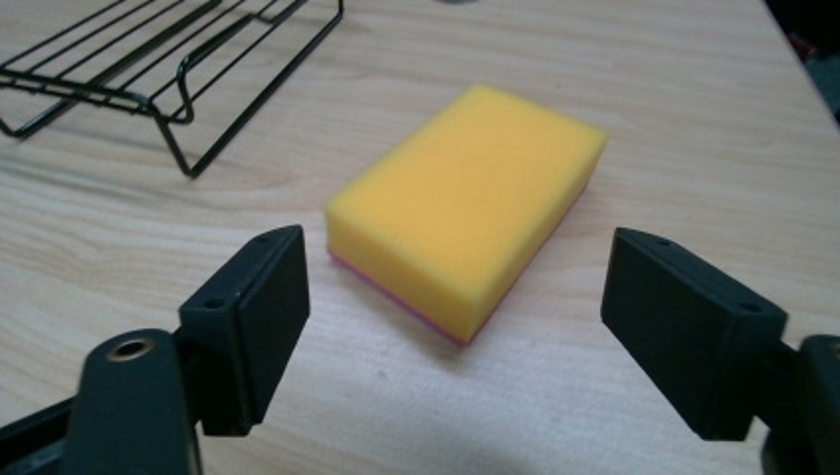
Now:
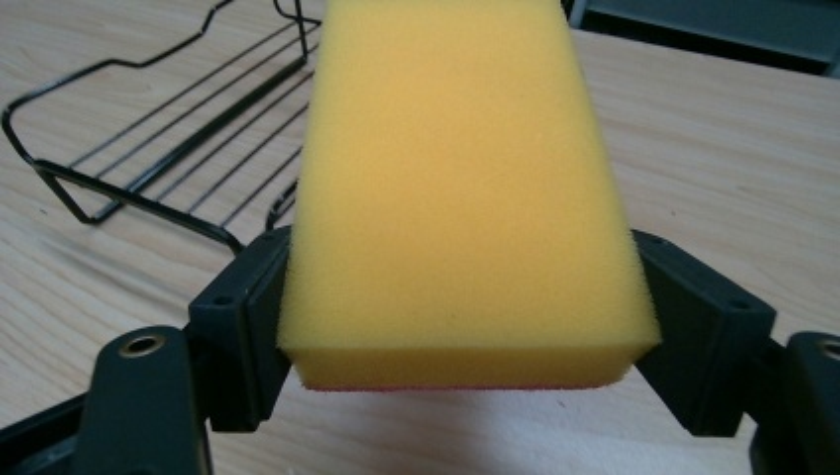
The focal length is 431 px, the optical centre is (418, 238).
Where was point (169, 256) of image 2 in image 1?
[99, 156]
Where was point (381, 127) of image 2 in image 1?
out of view
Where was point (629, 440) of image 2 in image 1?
hidden
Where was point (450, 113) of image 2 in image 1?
out of view
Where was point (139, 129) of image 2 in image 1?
[57, 63]
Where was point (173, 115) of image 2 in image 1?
[91, 50]
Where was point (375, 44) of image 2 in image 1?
out of view
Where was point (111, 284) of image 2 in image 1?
[43, 181]
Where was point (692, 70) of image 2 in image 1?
out of view
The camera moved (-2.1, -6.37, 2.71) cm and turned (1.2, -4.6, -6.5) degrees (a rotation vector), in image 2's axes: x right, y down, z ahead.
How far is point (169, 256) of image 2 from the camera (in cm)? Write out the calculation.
Match in image 1: (99, 156)
Lens distortion: small
Corrected for the turn = (99, 156) rotated by (-1.2, 4.6, 6.5) degrees = (161, 138)
Shift in y = 138 - 256 = -118 px
Pixels from centre = 138 - 238 = -100 px
Depth = (focal length · move down - pixels from centre · move ahead) / shift = (431 · (-6.37) - (-100) · 2.71) / (-118) = (-2745.47 - (-271)) / (-118) = -2474.47 / (-118) = 21.0 cm
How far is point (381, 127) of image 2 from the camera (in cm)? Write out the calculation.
Match in image 1: out of view, so can't triangulate
Estimated depth ≈ 8.8 cm
